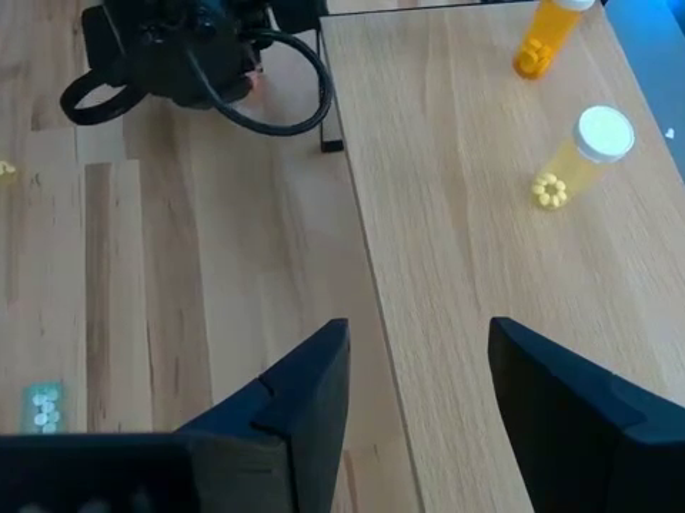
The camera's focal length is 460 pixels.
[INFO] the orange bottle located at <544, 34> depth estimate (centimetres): 25.6
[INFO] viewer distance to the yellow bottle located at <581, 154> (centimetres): 20.4
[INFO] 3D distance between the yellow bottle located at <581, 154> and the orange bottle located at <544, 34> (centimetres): 9.7
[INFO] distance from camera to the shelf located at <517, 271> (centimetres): 24.0
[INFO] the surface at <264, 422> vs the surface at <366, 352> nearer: surface at <264, 422>
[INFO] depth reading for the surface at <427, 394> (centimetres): 21.8
